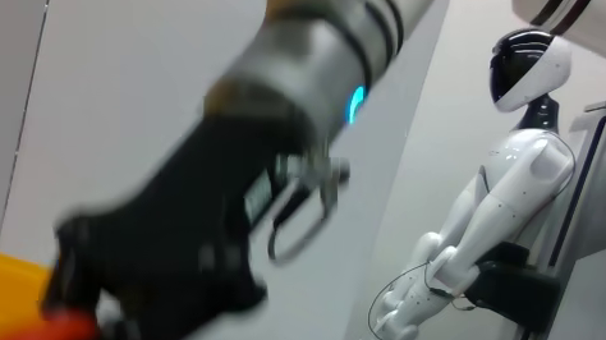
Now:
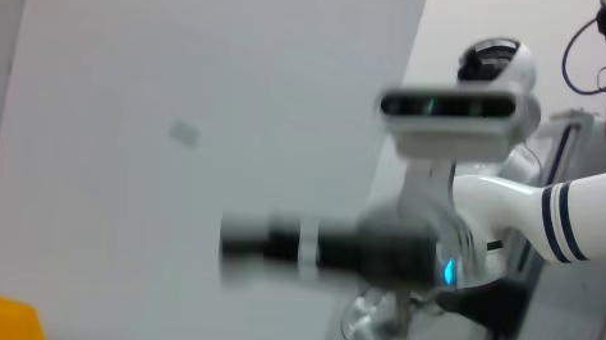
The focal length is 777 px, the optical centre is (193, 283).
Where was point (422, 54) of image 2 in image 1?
[455, 48]
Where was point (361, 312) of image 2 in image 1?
[389, 306]
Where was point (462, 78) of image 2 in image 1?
[495, 71]
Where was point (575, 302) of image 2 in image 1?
out of view
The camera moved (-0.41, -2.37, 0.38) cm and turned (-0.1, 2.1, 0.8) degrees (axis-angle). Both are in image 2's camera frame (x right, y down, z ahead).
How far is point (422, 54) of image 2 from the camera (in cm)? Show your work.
Match in image 1: (455, 48)
Lens distortion: small
Corrected for the turn = (455, 48) rotated by (0.1, -2.1, -0.8) degrees = (421, 46)
Shift in y = 46 - 54 = -8 px, too small to triangulate
Estimated depth ≈ 235.5 cm
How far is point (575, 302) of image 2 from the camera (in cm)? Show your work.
Match in image 1: out of view, so can't triangulate
Estimated depth ≈ 188.6 cm
